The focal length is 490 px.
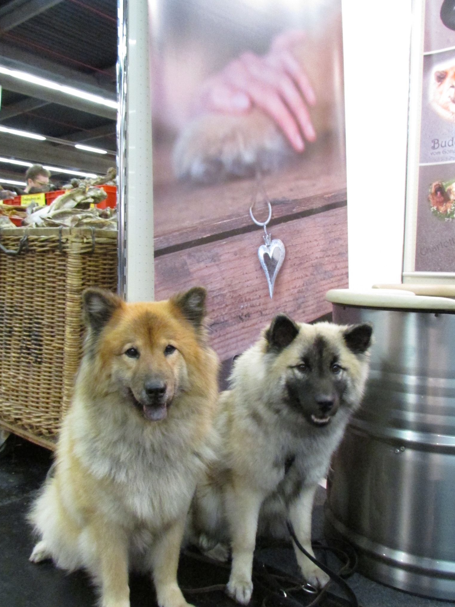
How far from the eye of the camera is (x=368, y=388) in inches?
65.9

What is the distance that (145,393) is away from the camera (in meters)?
1.22

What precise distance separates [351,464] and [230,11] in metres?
1.87

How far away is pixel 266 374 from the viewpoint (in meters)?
1.52

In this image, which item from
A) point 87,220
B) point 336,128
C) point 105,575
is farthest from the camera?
point 336,128

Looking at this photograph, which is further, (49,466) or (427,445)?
(49,466)

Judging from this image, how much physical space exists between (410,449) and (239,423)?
0.57 metres

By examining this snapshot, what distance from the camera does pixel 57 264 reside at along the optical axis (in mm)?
1985

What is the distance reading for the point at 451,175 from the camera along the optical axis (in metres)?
2.70

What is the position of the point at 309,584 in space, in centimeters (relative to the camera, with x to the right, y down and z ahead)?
(27, 91, 155)

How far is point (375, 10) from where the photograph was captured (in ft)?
8.83

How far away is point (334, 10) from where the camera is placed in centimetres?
248

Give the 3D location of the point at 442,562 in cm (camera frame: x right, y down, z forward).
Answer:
(69, 83, 152)

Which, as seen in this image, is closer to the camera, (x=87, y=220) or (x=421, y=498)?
(x=421, y=498)

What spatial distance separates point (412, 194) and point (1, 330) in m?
2.36

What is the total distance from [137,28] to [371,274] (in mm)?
1697

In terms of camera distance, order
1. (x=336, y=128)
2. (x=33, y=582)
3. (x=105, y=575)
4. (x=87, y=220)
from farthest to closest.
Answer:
(x=336, y=128) > (x=87, y=220) > (x=33, y=582) > (x=105, y=575)

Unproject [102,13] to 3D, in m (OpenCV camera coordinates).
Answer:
(-1.53, -3.54, 6.06)

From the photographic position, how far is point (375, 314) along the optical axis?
5.42ft

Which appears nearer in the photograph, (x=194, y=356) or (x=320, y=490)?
(x=194, y=356)

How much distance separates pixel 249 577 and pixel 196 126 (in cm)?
163

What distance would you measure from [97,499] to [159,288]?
2.73 feet

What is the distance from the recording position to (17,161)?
44.1 feet
